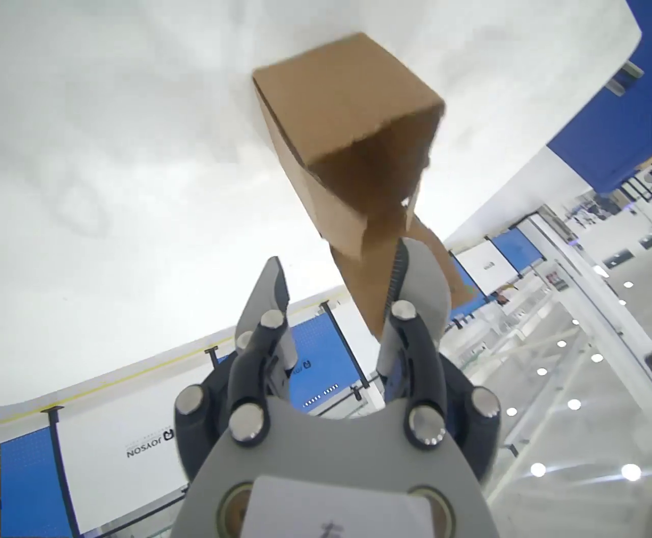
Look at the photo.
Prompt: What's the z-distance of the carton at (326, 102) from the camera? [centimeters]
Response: 12.1 cm

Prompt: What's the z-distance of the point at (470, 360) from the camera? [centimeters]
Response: 482.5 cm

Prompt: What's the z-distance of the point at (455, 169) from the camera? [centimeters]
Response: 35.8 cm

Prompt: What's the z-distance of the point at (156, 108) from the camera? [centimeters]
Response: 12.6 cm

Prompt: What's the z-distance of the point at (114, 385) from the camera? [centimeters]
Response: 225.5 cm

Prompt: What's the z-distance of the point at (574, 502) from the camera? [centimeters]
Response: 284.4 cm

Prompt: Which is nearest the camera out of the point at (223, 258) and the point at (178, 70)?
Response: The point at (178, 70)

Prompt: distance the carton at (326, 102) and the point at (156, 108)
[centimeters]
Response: 9.4 cm

